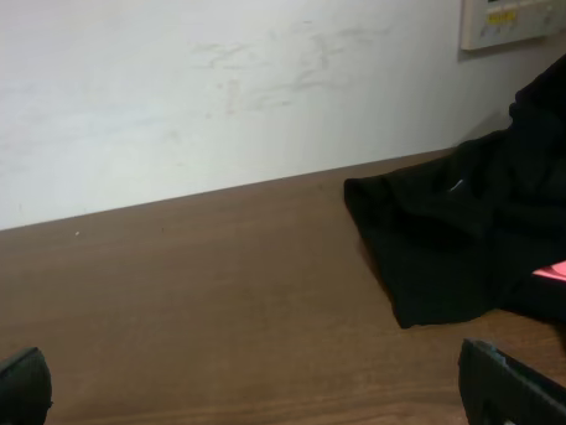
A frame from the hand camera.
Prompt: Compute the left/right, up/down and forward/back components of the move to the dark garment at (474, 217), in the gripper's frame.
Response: Right by 194 mm, down by 63 mm, forward by 232 mm

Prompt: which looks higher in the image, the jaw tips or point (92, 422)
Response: The jaw tips

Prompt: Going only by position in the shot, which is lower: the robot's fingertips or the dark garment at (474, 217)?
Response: The robot's fingertips

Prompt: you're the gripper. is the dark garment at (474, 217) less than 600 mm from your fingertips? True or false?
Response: True

